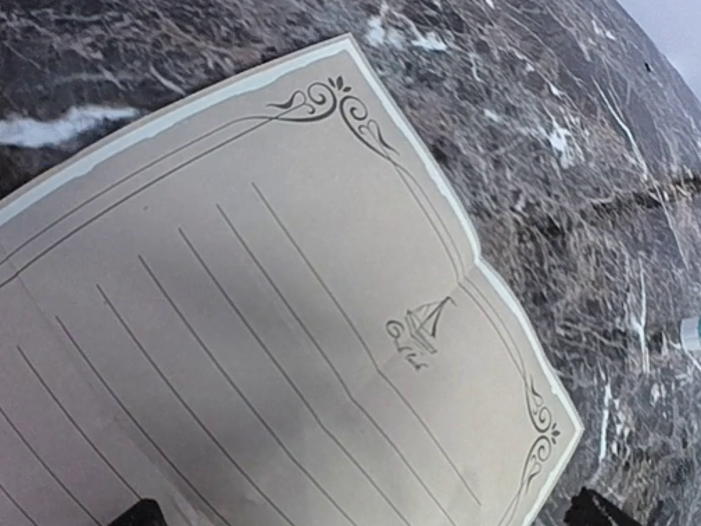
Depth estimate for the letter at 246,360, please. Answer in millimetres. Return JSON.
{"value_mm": 116}

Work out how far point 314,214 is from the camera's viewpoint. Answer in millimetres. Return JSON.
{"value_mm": 136}

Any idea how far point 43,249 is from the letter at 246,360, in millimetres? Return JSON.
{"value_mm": 57}

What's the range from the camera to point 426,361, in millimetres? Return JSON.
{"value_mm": 147}

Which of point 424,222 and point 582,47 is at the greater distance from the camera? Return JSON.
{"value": "point 582,47"}

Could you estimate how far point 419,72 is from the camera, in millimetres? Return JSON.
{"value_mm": 175}

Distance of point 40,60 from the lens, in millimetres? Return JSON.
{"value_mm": 100}

